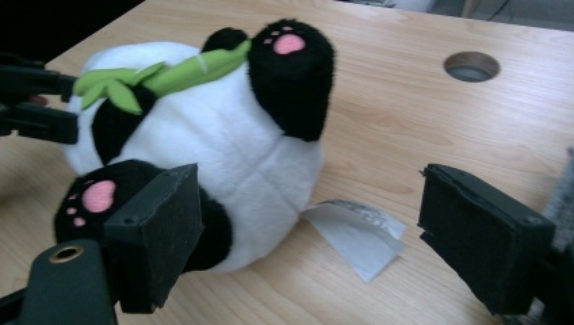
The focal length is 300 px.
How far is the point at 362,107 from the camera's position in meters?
0.282

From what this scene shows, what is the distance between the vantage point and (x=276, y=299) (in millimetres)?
192

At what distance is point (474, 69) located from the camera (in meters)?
0.297

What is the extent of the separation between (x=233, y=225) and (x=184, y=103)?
0.073 meters

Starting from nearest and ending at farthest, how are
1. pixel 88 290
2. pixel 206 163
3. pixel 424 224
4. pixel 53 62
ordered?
pixel 88 290 → pixel 424 224 → pixel 206 163 → pixel 53 62

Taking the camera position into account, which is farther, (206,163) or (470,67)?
(470,67)

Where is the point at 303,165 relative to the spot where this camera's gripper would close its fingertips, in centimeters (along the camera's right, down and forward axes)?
(0.2, -0.4, 7.2)

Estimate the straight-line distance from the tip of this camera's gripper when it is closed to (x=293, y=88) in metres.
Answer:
0.057

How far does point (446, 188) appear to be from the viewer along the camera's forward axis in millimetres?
83

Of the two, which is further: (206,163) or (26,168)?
(26,168)

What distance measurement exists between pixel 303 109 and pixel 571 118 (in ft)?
0.760

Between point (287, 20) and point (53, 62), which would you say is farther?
point (53, 62)

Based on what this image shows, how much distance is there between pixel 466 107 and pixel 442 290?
164 millimetres

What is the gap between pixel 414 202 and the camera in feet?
0.708

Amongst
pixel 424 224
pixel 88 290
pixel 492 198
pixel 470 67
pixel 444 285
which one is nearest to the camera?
pixel 88 290

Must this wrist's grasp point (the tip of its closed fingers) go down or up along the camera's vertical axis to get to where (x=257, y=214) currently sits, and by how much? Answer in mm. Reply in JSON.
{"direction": "down", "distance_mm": 24}

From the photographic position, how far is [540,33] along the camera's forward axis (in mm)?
301

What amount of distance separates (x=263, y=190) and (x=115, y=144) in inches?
3.42

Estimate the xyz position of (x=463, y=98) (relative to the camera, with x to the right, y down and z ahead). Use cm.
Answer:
(16.2, -5.8, 26.7)

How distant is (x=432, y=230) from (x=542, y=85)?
0.869ft

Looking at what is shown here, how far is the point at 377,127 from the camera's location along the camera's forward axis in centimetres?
26.4

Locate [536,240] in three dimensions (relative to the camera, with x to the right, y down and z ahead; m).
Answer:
(0.053, 0.016, 0.062)

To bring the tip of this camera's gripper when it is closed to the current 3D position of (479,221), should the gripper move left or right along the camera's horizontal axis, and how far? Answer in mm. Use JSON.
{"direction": "right", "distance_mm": 38}

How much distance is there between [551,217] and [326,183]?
0.465ft

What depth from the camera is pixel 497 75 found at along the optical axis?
0.279 meters

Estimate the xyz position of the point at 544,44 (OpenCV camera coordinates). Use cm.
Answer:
(25.7, -11.7, 29.1)

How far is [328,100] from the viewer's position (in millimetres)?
172
